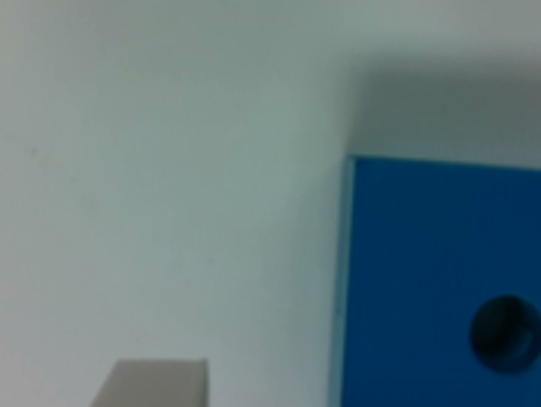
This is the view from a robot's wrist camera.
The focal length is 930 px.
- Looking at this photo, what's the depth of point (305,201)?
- About 22.9 centimetres.
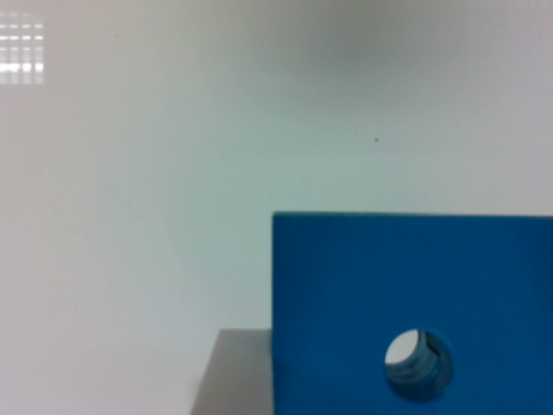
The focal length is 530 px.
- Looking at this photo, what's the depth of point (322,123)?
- About 27.7 centimetres.
